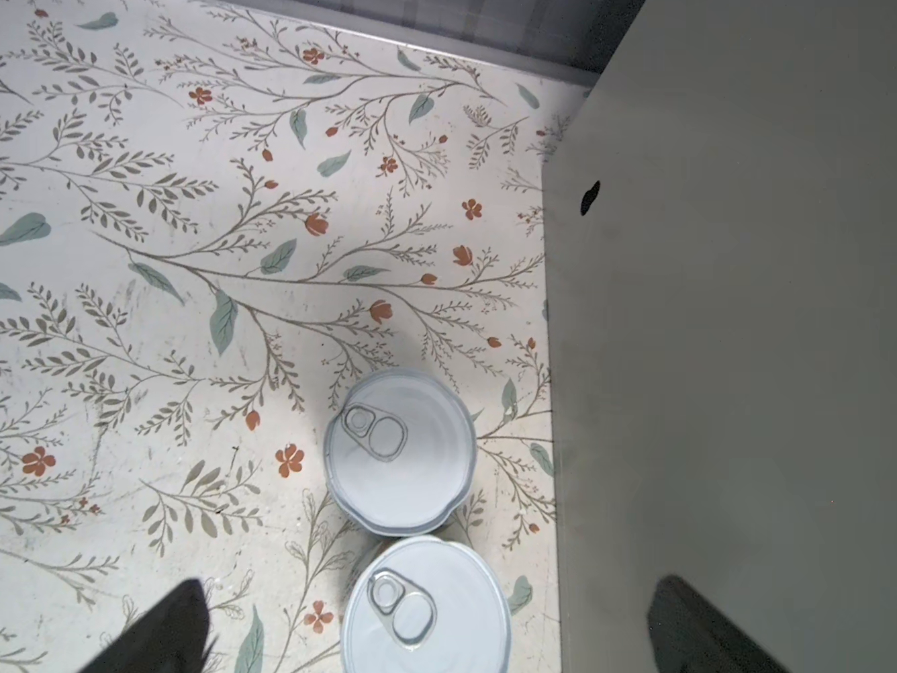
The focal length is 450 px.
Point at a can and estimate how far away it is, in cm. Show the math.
Location: (426, 637)
Opposite edges: (342, 629), (509, 653)
Span in pixels = sqrt((509 - 342)^2 + (653 - 629)^2) = 169 px
Physical span ≈ 7.4 cm
Depth = focal length * physical span / span in pixels = 450 * 7.4 / 169 = 19.7 cm
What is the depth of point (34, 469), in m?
0.237
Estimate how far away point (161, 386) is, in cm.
26.3
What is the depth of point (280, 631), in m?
0.236
